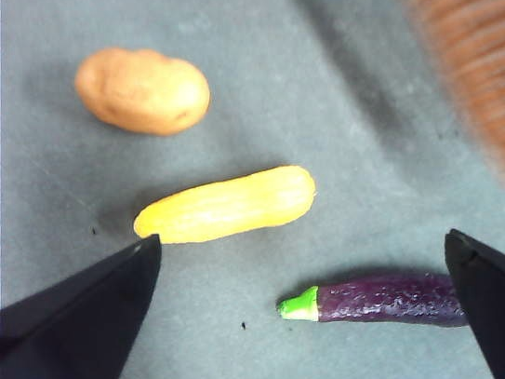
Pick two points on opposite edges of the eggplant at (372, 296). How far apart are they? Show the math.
Real size ≈ 3.2 cm
Edges: (372, 320), (373, 276)
Apparent size = √((373 - 372)² + (320 - 276)²) = 44 px
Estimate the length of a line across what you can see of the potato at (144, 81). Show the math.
Real size ≈ 6.1 cm
Edges: (130, 129), (154, 51)
Apparent size = √((154 - 130)² + (129 - 51)²) = 82 px
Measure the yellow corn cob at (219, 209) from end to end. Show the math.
Real size ≈ 13.2 cm
Edges: (135, 230), (314, 187)
Apparent size = √((314 - 135)² + (230 - 187)²) = 184 px
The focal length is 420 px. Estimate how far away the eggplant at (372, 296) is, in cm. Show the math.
Distance = focal length · real size / apparent size = 420 · 3.2 / 44 = 30.5 cm
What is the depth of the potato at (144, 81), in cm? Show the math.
Distance = focal length · real size / apparent size = 420 · 6.1 / 82 = 31.2 cm
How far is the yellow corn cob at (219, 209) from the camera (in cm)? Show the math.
Distance = focal length · real size / apparent size = 420 · 13.2 / 184 = 30.1 cm
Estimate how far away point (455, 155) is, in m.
0.448
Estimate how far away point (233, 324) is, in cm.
30.4
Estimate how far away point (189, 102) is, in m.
0.311
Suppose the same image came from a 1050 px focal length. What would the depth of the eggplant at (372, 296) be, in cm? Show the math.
Distance = focal length · real size / apparent size = 1050 · 3.2 / 44 = 76.4 cm
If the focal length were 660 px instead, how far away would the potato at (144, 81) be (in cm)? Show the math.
Distance = focal length · real size / apparent size = 660 · 6.1 / 82 = 49.1 cm
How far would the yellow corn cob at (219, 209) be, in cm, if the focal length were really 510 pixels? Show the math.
Distance = focal length · real size / apparent size = 510 · 13.2 / 184 = 36.6 cm
